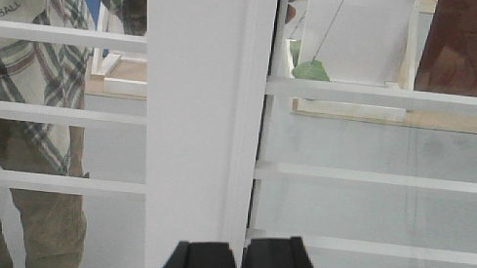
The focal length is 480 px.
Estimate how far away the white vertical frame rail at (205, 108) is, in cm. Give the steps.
Actual size ≈ 8.0 cm
Opposite edges: (147, 108), (261, 109)
Size in pixels = √((261 - 147)² + (109 - 108)²) = 114 px
Depth = focal length × actual size / size in pixels = 480 × 8.0 / 114 = 33.7 cm
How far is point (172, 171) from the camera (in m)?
0.355
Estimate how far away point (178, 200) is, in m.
0.366
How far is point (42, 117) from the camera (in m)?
0.463
